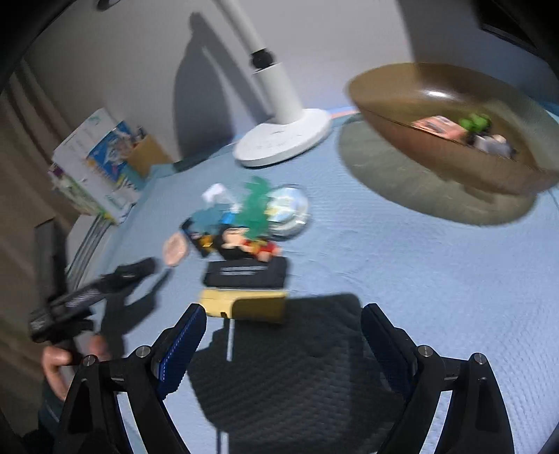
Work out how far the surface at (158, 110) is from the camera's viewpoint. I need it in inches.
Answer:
14.7 inches
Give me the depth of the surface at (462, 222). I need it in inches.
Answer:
4.9 inches
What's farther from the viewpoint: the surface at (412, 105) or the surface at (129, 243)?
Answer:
the surface at (129, 243)
